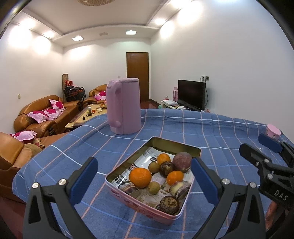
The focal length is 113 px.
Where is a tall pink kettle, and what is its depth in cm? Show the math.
Location: (124, 108)
Edge pixels: (122, 78), (125, 134)
Span in pixels = √((125 - 122)² + (134 - 78)²) = 56 px
Real span ≈ 21.3 cm
Distance from the camera = focal length × real span / span in pixels = 113 × 21.3 / 56 = 43.0 cm
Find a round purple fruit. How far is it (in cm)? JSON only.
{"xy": [182, 162], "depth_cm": 23.6}
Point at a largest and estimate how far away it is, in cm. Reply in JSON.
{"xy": [140, 177], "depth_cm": 20.8}
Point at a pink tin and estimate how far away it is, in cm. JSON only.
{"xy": [128, 200], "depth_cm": 15.6}
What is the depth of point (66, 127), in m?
1.369
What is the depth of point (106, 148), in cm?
34.9
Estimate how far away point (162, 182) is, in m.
0.228
